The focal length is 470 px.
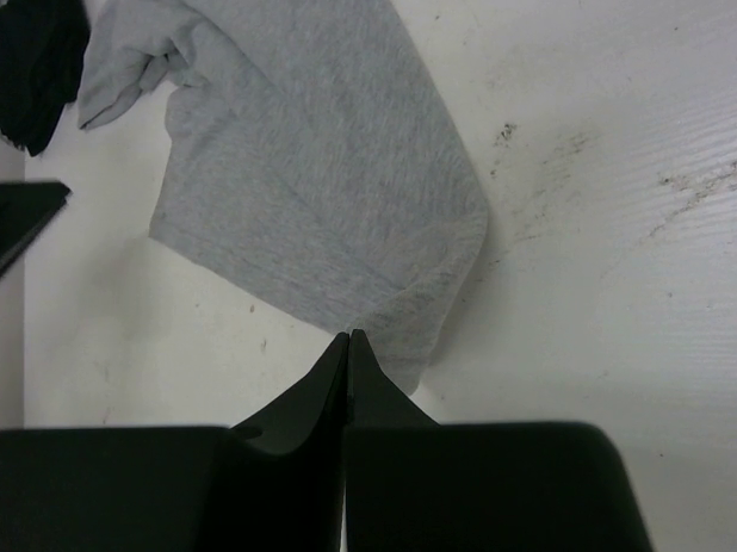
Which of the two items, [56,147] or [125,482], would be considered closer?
[125,482]

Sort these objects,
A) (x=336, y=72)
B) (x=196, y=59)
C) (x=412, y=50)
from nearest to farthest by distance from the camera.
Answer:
(x=412, y=50) < (x=336, y=72) < (x=196, y=59)

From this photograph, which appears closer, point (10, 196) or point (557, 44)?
point (557, 44)

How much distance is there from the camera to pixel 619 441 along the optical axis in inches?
6.91

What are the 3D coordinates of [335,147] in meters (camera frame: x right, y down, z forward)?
(-0.019, -0.073, 0.268)

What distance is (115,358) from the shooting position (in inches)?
18.14

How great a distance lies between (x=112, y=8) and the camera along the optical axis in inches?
17.78

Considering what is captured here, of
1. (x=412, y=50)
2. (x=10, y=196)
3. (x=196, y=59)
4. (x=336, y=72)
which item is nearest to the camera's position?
(x=412, y=50)

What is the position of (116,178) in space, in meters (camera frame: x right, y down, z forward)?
(-0.256, -0.099, 0.473)

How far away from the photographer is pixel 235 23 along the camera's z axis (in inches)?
12.73

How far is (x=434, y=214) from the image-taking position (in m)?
0.23

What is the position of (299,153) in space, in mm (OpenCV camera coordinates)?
(-42, -75, 287)

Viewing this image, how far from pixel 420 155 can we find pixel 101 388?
42.7 cm

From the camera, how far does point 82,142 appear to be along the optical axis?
0.54m

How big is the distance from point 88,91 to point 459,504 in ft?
1.91

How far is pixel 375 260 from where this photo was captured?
24.9 cm

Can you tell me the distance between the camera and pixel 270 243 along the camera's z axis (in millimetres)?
308

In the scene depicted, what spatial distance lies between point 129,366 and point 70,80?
348 mm

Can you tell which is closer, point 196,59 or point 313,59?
point 313,59

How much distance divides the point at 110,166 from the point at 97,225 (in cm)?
6.7

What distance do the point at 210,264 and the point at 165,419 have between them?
14.4 centimetres

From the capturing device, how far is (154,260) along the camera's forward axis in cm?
41.5

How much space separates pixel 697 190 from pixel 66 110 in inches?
26.06
